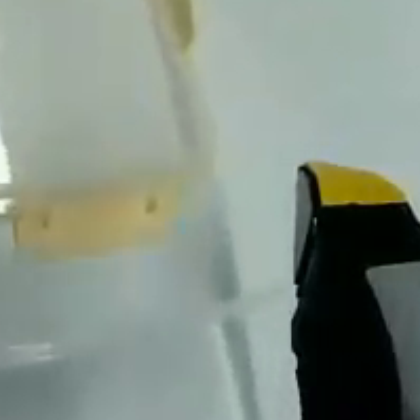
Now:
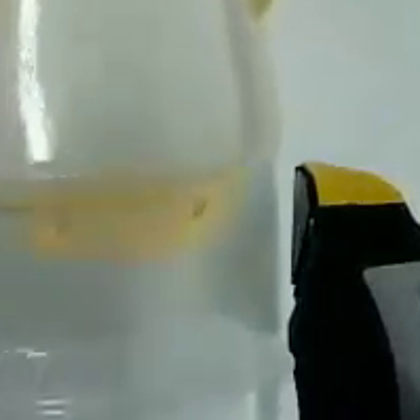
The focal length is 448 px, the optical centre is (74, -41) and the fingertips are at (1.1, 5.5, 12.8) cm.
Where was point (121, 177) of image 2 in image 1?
[85, 182]
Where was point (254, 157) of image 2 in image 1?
[195, 161]
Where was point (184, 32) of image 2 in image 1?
[125, 67]
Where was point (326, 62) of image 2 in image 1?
[250, 82]
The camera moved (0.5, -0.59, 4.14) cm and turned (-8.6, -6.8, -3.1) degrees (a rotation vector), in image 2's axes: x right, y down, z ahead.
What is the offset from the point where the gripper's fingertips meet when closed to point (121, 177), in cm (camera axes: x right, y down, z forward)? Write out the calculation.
Same point in image 1: (85, 182)
Lens distortion: noticeable, but triangulation still works here
With the camera's turn undone = (85, 182) rotated by (8.6, 6.8, 3.1) degrees = (127, 106)
Shift in y = 106 - 177 = -71 px
Pixels from centre = 106 - (-41) = 147 px
Depth = (focal length · move down - pixels from centre · move ahead) / shift = (448 · (-0.59) - 147 · 4.14) / (-71) = (-264.32 - 608.58) / (-71) = -872.9 / (-71) = 12.3 cm
Right of the camera ≈ 1.4 cm
Down from the camera ≈ 6.5 cm
Offset = (right, down, depth) - fingertips = (1.4, 6.5, 12.3) - (1.1, 5.5, 12.8) = (0.3, 1.0, -0.5) cm
Is that point where the fingertips would close? maybe
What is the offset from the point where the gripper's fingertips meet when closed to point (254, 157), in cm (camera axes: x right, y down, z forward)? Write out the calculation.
Same point in image 1: (195, 161)
Lens distortion: noticeable, but triangulation still works here
With the camera's turn undone = (195, 161) rotated by (8.6, 6.8, 3.1) degrees = (236, 98)
Shift in y = 98 - 157 = -59 px
Pixels from centre = 98 - (-41) = 139 px
Depth = (focal length · move down - pixels from centre · move ahead) / shift = (448 · (-0.59) - 139 · 4.14) / (-59) = (-264.32 - 575.46) / (-59) = -839.78 / (-59) = 14.2 cm
Right of the camera ≈ 6.5 cm
Down from the camera ≈ 7.2 cm
Offset = (right, down, depth) - fingertips = (6.5, 7.2, 14.2) - (1.1, 5.5, 12.8) = (5.4, 1.7, 1.4) cm
Is that point where the fingertips would close? no
